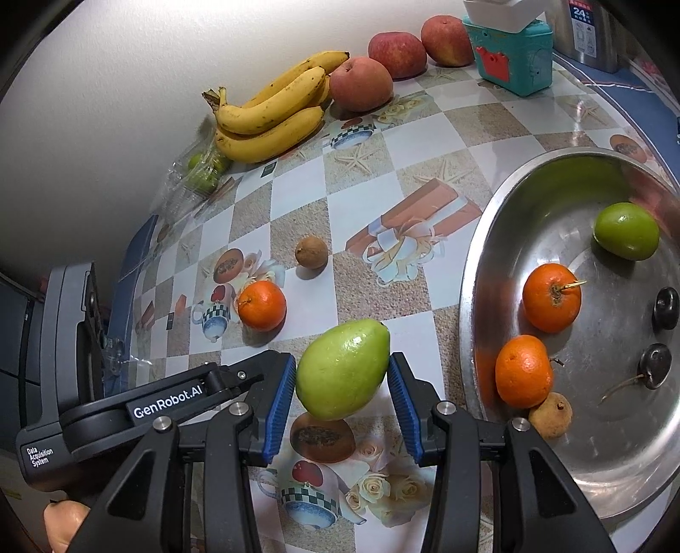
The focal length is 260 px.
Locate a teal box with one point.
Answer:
(510,60)

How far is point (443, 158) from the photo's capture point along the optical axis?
181mm

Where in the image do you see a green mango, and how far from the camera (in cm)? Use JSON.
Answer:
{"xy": [343, 369], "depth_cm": 10.5}

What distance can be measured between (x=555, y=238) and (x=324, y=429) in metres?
0.20

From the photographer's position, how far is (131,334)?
38.7 cm

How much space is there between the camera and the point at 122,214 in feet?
1.67

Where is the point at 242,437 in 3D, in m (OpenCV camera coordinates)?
(-0.029, 0.043, 0.065)

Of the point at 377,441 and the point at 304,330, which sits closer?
the point at 377,441

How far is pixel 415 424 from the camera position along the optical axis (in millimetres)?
70

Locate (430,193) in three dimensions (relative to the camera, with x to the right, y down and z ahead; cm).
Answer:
(6.9, -7.5, 17.8)

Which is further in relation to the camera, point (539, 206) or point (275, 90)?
point (275, 90)

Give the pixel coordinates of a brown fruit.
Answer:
[551,415]

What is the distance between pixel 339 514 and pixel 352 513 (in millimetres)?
11

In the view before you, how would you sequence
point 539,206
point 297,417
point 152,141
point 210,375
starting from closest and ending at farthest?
point 210,375 → point 539,206 → point 297,417 → point 152,141

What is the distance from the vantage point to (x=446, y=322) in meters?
0.15

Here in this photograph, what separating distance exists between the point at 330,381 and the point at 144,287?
46.0cm

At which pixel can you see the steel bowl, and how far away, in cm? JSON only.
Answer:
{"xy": [480, 272], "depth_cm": 11.9}

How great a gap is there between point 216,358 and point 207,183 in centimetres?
26.6

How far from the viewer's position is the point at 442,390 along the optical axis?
0.14 meters

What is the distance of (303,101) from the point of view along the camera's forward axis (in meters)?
0.24

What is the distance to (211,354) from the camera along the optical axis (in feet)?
0.80
